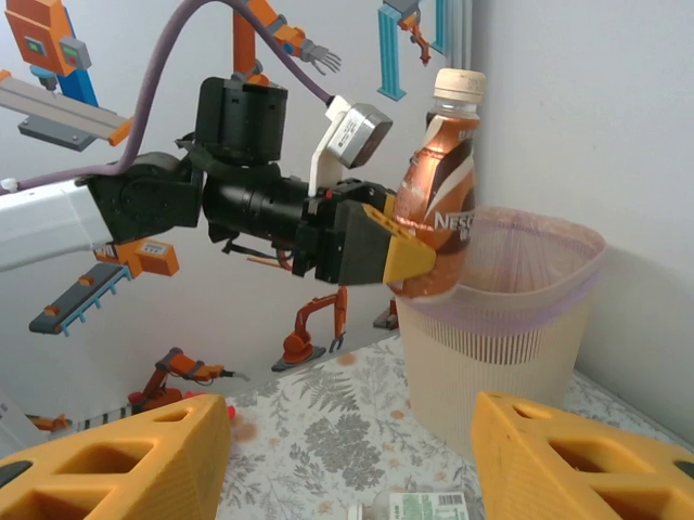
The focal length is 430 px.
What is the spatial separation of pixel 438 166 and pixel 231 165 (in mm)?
167

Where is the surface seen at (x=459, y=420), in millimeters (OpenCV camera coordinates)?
(154, 224, 589)

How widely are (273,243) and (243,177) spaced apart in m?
0.060

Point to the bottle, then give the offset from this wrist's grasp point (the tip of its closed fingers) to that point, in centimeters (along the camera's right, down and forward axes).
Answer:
(439,195), offset (6.3, -7.8, 20.3)

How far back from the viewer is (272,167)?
0.361 meters

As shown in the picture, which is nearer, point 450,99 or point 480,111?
point 450,99

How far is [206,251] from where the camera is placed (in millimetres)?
753

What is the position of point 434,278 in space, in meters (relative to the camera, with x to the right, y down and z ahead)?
(0.065, 0.015, 0.321)

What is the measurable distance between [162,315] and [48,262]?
194mm

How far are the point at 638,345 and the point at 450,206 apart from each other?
23.15 inches

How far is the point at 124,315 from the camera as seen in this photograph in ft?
2.395

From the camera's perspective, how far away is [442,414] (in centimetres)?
61.2

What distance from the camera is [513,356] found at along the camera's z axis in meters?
0.501

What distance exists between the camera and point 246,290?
2.673 feet

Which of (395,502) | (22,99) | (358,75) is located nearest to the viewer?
(395,502)

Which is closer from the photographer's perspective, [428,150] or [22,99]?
[428,150]

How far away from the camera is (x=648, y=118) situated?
595 millimetres

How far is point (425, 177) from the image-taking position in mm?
299
